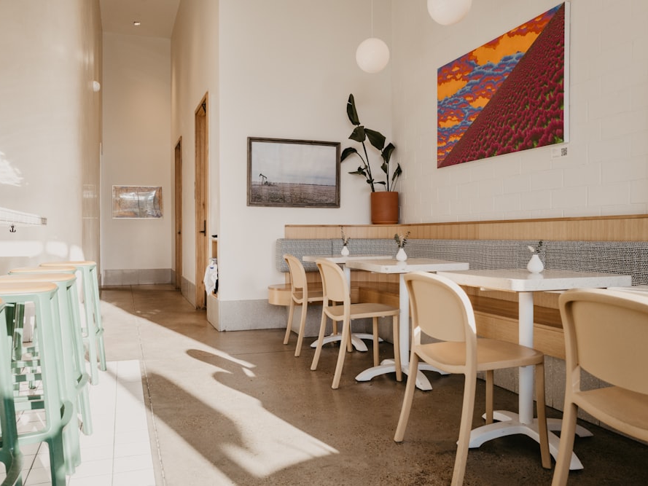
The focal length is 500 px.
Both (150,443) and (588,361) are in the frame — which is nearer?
(588,361)

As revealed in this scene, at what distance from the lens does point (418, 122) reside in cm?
540

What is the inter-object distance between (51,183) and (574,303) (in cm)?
465

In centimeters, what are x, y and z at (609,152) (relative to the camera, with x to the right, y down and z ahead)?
(183, -58, 328)

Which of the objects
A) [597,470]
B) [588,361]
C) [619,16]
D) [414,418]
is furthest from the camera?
[619,16]

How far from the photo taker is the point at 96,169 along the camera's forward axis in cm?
749

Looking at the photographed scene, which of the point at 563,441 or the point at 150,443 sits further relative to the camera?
the point at 150,443

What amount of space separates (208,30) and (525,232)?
4.22m

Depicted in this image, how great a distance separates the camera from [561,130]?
3.60 metres

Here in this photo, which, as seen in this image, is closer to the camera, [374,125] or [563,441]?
[563,441]

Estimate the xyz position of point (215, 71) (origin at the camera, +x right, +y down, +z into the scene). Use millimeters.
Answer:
(-1165, -1835, 5304)

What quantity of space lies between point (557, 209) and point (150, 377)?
314 centimetres

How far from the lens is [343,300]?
338 centimetres

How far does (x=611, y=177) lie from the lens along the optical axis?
10.7 feet

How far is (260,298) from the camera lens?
17.3 ft

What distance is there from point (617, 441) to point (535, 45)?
283cm

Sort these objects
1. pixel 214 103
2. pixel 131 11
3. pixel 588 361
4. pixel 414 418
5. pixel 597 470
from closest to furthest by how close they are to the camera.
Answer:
pixel 588 361 → pixel 597 470 → pixel 414 418 → pixel 214 103 → pixel 131 11

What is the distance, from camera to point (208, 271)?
17.2 feet

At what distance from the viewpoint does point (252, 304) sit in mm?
5236

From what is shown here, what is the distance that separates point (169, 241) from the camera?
9972 mm

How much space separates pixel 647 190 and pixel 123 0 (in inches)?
323

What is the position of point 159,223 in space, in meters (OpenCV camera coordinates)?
(-3.29, -0.39, 9.89)

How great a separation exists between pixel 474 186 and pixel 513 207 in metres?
0.54
